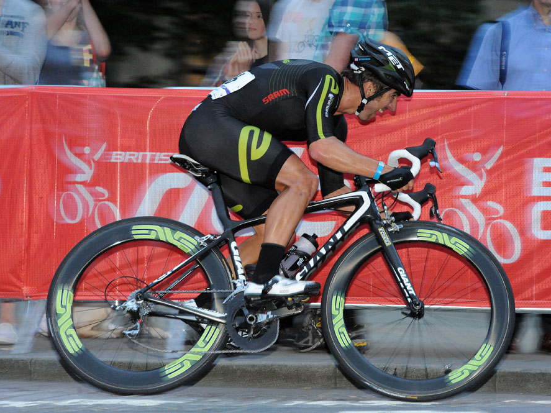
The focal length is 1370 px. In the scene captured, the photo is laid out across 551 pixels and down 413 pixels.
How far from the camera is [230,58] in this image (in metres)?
12.1

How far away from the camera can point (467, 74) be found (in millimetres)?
11781

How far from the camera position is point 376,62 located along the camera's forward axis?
7.60m

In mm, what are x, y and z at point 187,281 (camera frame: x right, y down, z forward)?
(-507, 432, 7947)

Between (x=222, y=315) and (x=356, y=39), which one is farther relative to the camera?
(x=356, y=39)

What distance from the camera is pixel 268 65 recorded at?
802 cm

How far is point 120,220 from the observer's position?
7.75 meters

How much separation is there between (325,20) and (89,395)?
4.69 metres

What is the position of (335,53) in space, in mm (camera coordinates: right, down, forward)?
(487, -1254, 11207)

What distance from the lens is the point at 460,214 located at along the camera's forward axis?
371 inches

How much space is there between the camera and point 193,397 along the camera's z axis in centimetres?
772

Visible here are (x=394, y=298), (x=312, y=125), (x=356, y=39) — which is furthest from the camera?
(x=356, y=39)

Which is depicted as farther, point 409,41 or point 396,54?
point 409,41

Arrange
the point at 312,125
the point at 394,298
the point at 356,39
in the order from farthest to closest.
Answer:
the point at 356,39 > the point at 394,298 > the point at 312,125

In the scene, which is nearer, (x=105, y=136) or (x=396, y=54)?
(x=396, y=54)

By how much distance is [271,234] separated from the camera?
296 inches

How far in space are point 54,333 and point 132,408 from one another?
76 centimetres

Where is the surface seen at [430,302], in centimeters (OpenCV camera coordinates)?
(100, 62, 883)

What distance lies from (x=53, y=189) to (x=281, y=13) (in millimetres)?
3033

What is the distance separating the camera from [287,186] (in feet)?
25.0

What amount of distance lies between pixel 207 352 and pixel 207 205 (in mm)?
2200

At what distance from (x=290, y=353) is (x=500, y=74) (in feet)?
10.4

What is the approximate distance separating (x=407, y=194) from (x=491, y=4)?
521 centimetres
